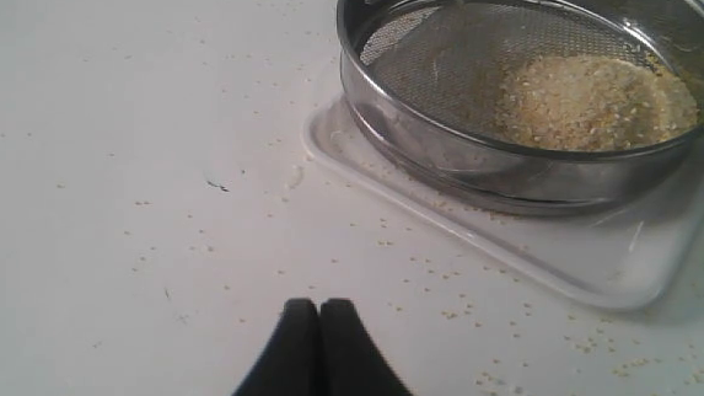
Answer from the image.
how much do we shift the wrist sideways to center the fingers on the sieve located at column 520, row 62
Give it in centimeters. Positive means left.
-12.9
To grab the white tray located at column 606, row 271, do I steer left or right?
right
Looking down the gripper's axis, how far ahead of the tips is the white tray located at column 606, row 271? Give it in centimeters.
14.4
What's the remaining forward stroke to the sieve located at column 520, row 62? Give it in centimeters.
27.7
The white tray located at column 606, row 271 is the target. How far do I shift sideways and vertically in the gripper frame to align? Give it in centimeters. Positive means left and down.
[-13.3, 6.3]
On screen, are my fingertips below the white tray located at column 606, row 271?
yes
